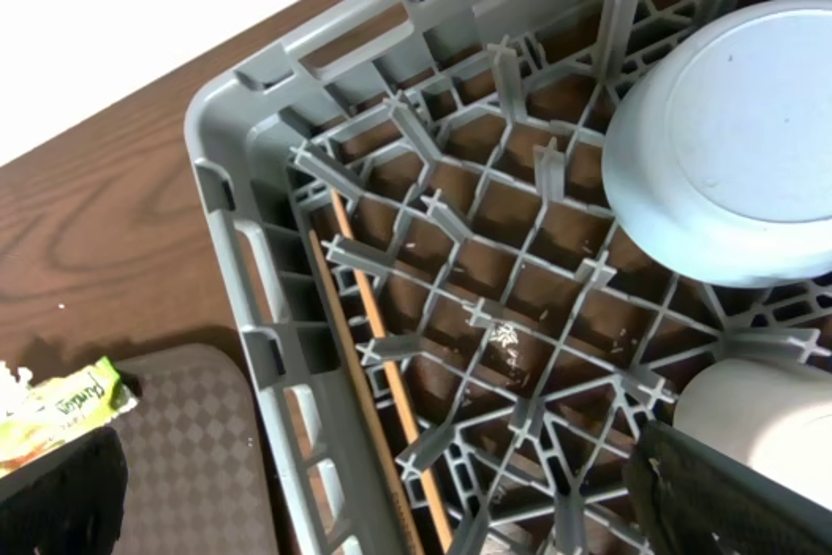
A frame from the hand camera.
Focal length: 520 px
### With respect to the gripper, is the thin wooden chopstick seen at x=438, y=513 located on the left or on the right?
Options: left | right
right

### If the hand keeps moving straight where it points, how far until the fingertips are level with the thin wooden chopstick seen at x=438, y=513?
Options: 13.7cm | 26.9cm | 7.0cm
13.7cm

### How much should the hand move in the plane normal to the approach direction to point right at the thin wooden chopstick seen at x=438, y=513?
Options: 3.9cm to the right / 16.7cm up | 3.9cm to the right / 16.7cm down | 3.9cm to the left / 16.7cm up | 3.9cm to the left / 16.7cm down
3.9cm to the right / 16.7cm down

